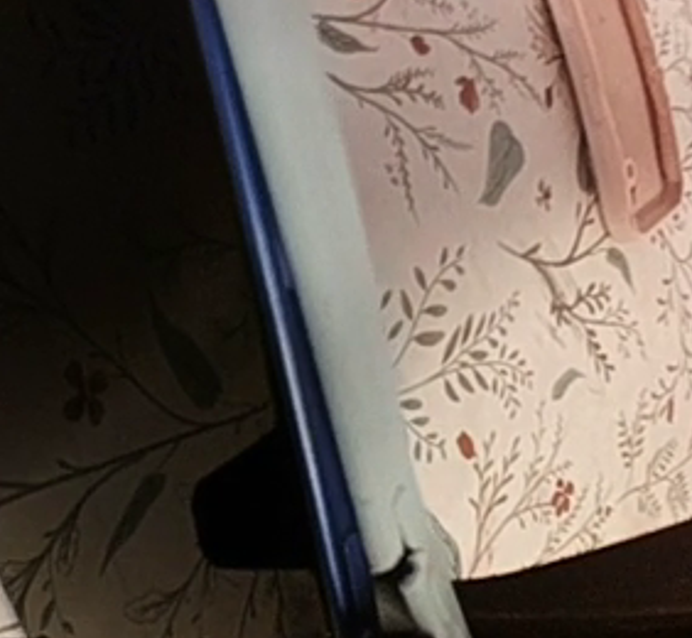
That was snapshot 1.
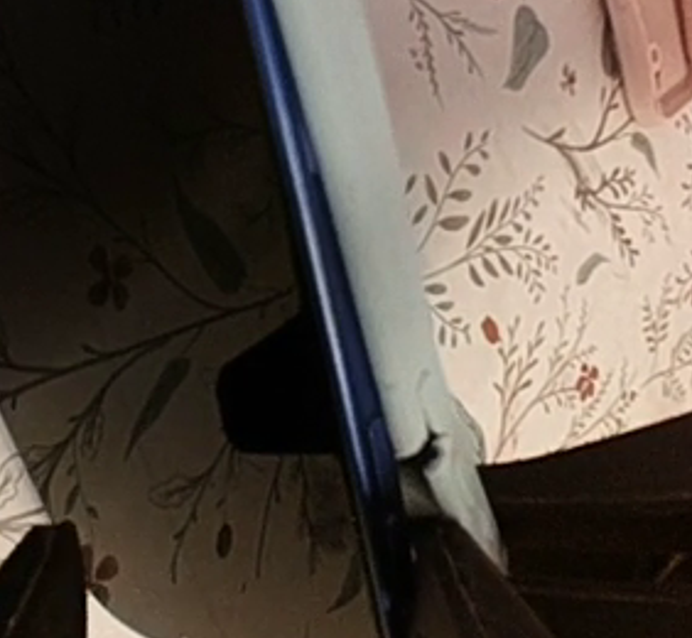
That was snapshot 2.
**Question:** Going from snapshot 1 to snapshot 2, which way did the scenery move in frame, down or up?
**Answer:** up

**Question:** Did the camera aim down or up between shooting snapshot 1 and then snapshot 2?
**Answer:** down

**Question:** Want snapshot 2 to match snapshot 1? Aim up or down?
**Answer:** up

